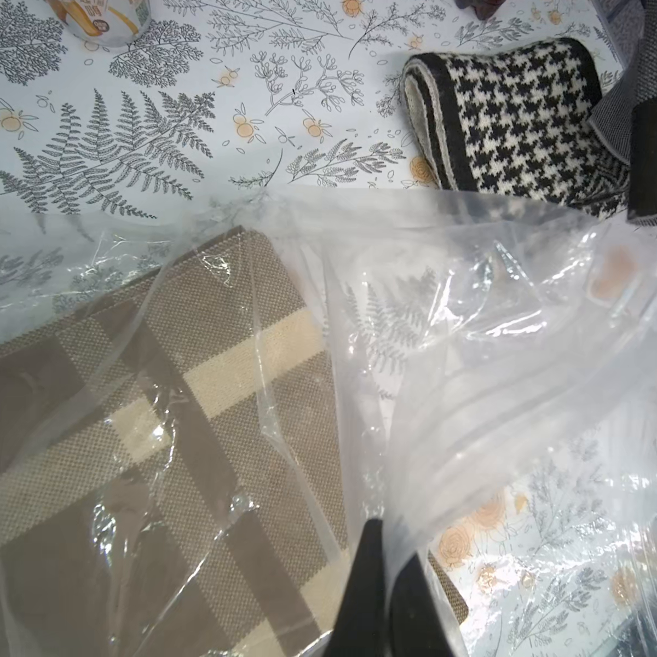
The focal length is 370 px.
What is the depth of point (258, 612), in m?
0.222
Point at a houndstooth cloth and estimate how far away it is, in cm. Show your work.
Pixel: (500, 110)
Edges: (507, 52), (523, 195)
Apparent span = √((523 - 507)² + (195 - 52)²) = 144 px
True span ≈ 13.5 cm
Distance from the camera = focal length × true span / apparent span = 370 × 13.5 / 144 = 34.7 cm
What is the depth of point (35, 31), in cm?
27.1
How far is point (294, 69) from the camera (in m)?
0.327
